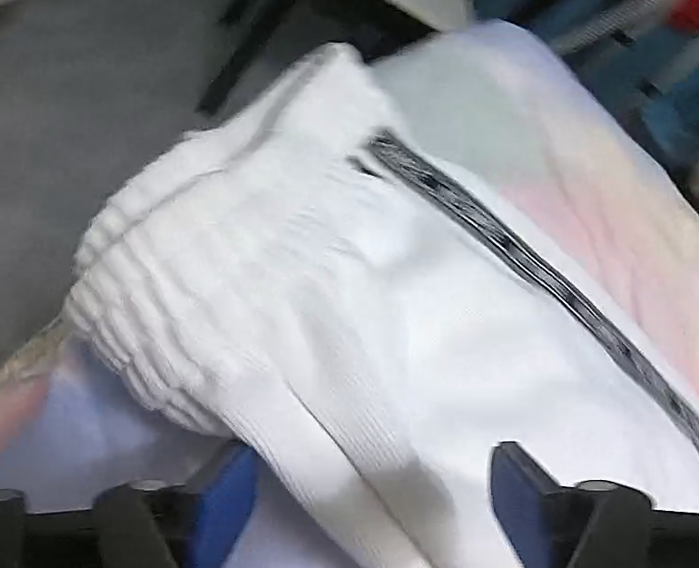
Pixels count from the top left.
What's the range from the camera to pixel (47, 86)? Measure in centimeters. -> Roughly 113.1 cm
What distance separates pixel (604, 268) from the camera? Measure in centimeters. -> Roughly 49.3 cm
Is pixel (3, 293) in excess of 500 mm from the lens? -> Yes
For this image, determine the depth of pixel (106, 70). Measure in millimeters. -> Roughly 1233 mm
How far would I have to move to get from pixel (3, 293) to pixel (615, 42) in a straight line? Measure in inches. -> Roughly 55.9 in
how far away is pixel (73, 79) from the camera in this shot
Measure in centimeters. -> Roughly 117.4 cm
